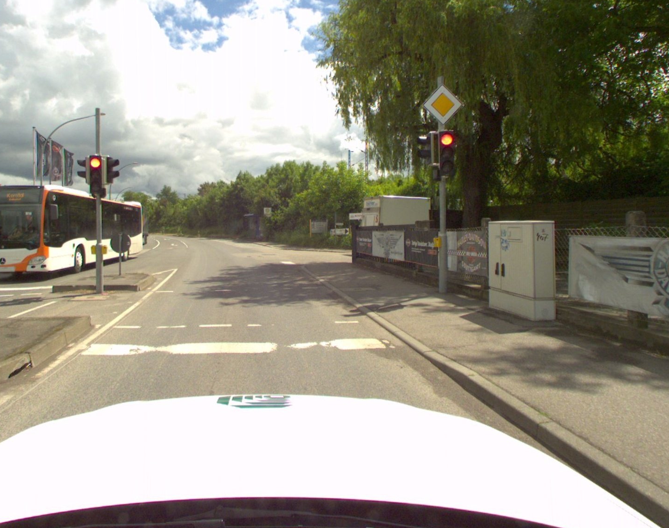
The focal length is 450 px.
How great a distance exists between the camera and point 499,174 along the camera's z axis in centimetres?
2167

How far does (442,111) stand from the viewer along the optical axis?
365 inches

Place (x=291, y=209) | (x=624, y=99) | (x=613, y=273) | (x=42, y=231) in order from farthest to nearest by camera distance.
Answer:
(x=291, y=209) → (x=624, y=99) → (x=42, y=231) → (x=613, y=273)

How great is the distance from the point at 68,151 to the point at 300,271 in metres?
27.8

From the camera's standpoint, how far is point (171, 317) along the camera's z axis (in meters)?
7.23

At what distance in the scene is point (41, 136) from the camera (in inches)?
1005

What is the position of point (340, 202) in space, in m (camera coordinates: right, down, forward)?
(0.20, -4.88, 36.24)

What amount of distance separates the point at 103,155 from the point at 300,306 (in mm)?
5860

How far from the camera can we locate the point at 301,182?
41266mm

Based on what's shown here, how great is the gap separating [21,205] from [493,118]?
57.8 feet

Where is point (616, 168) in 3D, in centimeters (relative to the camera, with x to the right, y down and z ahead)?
(1079, -383, 2003)

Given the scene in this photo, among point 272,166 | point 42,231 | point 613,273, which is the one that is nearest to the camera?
point 613,273

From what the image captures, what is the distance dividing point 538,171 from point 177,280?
52.5 feet

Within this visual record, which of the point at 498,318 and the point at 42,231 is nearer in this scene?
the point at 498,318

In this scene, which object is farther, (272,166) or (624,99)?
(272,166)

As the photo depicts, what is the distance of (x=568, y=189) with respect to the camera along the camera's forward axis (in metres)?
20.1

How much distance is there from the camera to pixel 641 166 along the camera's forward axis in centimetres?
1937

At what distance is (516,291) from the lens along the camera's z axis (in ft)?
23.6

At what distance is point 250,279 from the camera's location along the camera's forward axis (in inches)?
497

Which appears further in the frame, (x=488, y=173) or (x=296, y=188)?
(x=296, y=188)

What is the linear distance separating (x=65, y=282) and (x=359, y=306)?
8.88 m

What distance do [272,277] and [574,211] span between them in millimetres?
12358

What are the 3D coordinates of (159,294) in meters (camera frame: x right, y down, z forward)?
(-3.97, 0.70, 9.64)
